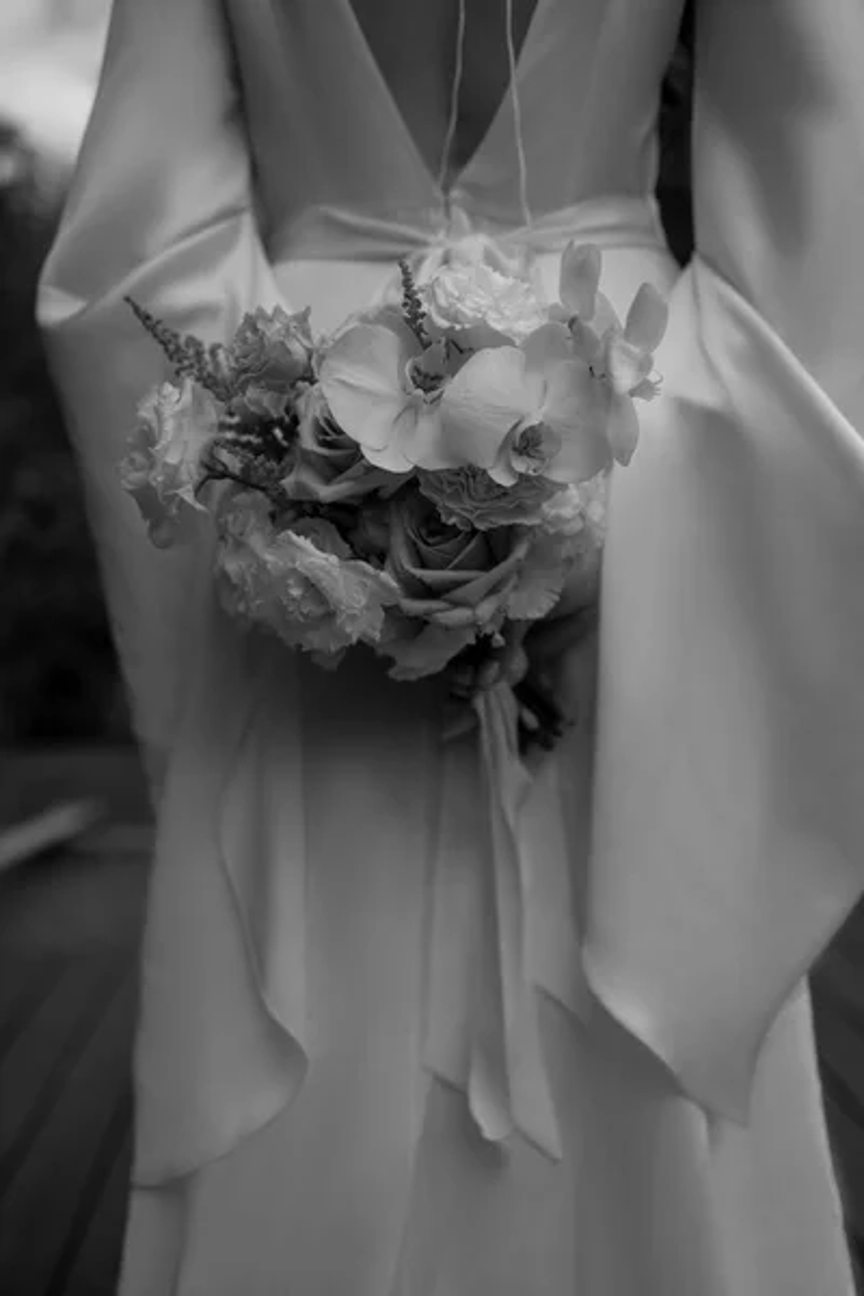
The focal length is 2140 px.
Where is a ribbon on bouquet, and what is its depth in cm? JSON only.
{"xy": [500, 927], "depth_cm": 120.0}
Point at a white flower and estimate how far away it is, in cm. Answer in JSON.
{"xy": [299, 579], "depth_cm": 106.7}
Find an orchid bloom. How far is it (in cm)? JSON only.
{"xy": [612, 342], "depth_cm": 104.4}
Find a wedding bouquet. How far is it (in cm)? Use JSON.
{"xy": [405, 465], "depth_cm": 105.0}
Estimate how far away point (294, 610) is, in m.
1.07
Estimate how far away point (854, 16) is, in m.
1.18
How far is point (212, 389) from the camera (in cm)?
113.0
